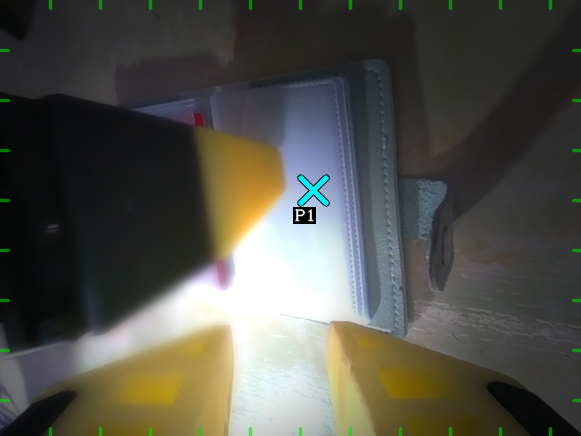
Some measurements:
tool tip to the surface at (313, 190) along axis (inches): 2.9
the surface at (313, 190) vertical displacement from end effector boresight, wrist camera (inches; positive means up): 0.1
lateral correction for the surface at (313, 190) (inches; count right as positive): 0.5
